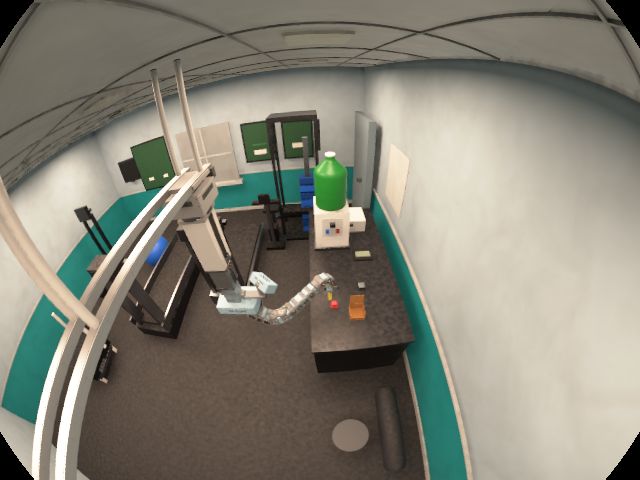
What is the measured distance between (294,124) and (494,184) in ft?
12.71

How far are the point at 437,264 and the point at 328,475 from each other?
249.2 cm

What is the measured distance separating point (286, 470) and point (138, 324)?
298.5 centimetres

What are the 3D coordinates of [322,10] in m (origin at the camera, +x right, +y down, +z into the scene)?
(0.009, -0.787, 0.483)

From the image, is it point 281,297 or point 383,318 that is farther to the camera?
point 281,297

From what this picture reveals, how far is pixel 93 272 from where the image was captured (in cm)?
169.7

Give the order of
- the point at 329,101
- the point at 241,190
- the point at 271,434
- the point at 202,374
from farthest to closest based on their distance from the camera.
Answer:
1. the point at 241,190
2. the point at 329,101
3. the point at 202,374
4. the point at 271,434

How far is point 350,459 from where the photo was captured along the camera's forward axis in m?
1.57

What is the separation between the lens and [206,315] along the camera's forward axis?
10.033ft

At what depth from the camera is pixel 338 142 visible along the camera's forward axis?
4360 millimetres

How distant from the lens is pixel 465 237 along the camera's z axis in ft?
4.53

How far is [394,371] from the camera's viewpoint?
2367 mm

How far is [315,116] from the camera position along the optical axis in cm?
294.2

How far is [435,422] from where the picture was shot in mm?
1471

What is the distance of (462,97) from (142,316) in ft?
15.18

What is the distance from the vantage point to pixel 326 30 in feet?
2.46

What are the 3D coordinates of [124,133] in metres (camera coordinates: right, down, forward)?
(-4.777, -2.602, 3.568)

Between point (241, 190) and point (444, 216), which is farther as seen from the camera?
point (241, 190)

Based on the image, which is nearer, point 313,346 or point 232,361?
point 313,346

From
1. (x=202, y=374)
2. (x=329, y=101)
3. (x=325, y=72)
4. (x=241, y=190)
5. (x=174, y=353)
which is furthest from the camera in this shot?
(x=241, y=190)

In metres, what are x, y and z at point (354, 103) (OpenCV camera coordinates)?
(0.677, -2.677, 3.817)

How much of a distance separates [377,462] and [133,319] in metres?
3.82

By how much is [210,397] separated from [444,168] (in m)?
3.54
